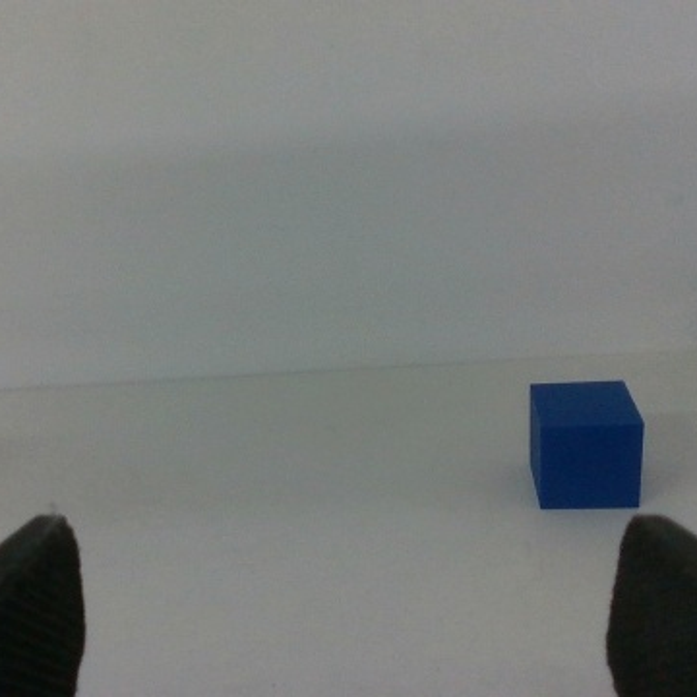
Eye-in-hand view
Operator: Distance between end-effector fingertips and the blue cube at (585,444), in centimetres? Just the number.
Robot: 35.6
